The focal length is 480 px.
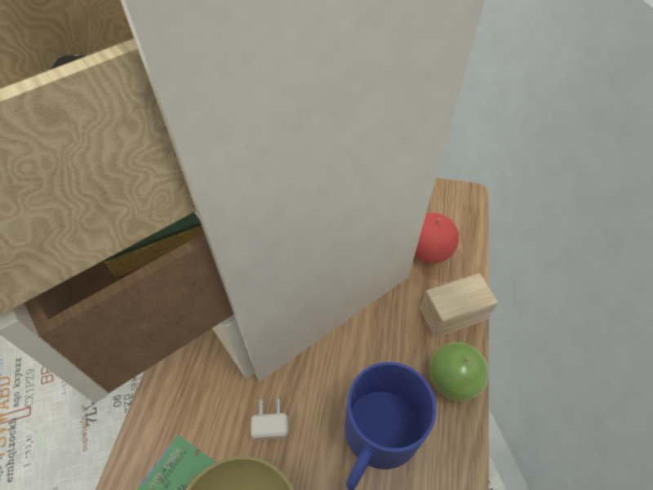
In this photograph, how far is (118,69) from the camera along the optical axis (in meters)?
0.21

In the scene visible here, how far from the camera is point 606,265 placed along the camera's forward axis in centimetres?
74.5

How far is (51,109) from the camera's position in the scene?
0.21 m

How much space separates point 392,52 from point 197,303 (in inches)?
9.32

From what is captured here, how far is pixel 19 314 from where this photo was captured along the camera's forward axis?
0.937 feet

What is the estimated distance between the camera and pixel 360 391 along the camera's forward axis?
517 mm

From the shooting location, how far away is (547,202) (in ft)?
2.78

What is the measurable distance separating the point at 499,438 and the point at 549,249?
0.64 metres

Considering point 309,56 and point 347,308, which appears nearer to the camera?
point 309,56

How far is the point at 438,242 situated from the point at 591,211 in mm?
313

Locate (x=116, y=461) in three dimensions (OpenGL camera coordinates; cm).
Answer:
(-22.4, -23.0, -51.1)

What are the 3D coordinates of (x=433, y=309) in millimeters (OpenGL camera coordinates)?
(126, -76, -567)

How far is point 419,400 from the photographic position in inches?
19.63

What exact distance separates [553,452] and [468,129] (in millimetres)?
727

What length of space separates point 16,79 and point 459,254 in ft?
1.74

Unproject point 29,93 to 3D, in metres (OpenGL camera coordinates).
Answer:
(-0.123, 0.063, -0.198)

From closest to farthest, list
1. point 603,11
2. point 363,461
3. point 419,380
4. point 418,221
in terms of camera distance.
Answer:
point 363,461 → point 419,380 → point 418,221 → point 603,11

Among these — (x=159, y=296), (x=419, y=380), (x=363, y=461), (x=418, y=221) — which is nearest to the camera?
(x=159, y=296)

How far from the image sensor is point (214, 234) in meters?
0.32

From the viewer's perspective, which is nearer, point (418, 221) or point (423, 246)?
point (418, 221)

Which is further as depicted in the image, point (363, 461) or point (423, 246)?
point (423, 246)

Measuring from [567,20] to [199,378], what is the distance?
709 millimetres

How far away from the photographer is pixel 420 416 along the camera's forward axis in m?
0.51
